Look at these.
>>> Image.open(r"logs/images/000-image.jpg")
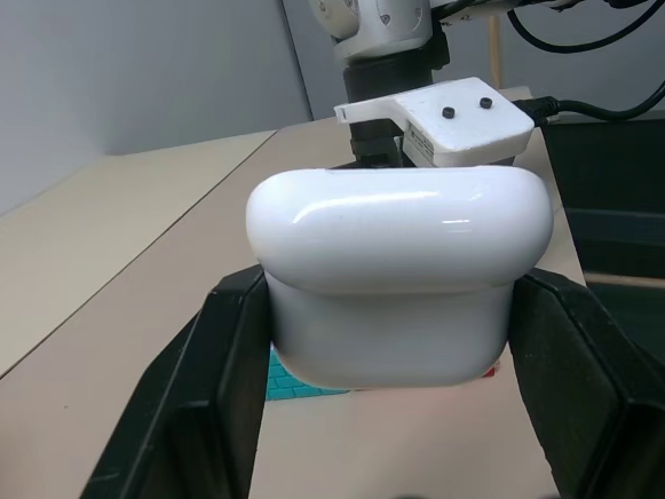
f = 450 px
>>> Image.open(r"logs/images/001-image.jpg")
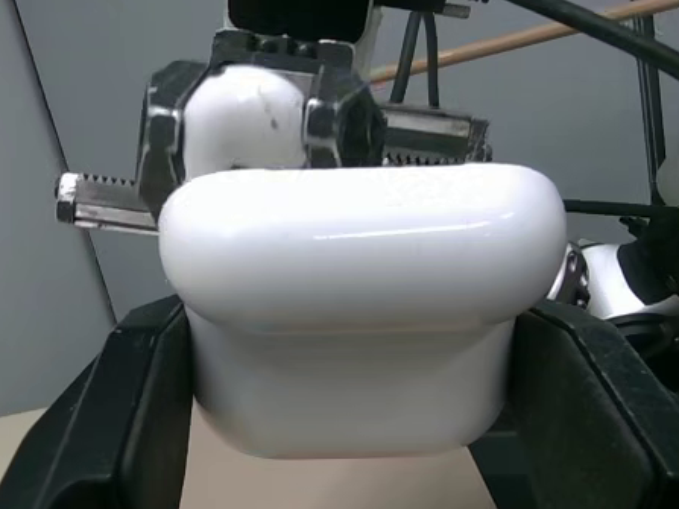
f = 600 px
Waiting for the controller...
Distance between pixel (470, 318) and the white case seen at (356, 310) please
Approximately 0.014 metres.
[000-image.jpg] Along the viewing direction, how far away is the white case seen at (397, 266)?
Approximately 0.074 metres.
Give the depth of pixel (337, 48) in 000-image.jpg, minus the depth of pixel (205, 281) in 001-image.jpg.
0.180 metres.
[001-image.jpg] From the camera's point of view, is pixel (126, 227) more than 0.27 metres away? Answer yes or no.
No.
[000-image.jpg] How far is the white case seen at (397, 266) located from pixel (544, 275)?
Approximately 0.031 metres.
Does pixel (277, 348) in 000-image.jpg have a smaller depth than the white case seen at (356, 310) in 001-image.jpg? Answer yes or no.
No.
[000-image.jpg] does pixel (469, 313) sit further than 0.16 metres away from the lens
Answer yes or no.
No.
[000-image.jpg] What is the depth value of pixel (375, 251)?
Approximately 0.074 metres.
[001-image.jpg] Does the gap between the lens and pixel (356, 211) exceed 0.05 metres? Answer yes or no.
Yes.
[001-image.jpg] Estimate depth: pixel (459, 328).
Approximately 0.078 metres.
